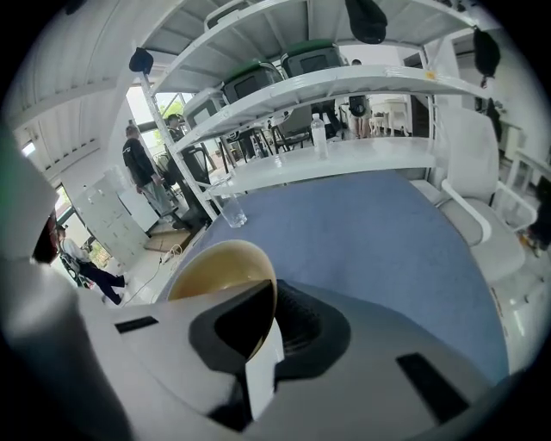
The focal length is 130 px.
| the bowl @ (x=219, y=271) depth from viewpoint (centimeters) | 14.6 |
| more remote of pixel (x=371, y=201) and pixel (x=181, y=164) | pixel (x=181, y=164) |
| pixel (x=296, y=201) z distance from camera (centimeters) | 36.6 |
